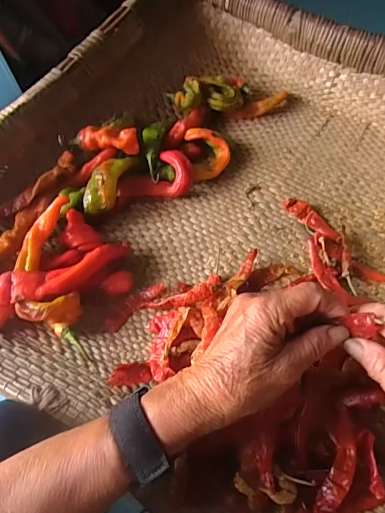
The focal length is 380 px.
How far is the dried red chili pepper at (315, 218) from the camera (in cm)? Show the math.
Edges: (286, 199), (340, 241)
Actual size ≈ 8.3 cm
Size in the image = √((340 − 286)² + (241 − 199)²) = 68 px
Distance from the camera = focal length × actual size / size in the image = 380 × 8.3 / 68 = 46.4 cm
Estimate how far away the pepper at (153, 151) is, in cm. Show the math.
Edges: (164, 121), (152, 180)
Actual size ≈ 7.8 cm
Size in the image = √((164 − 152)² + (180 − 121)²) = 60 px
Distance from the camera = focal length × actual size / size in the image = 380 × 7.8 / 60 = 49.4 cm
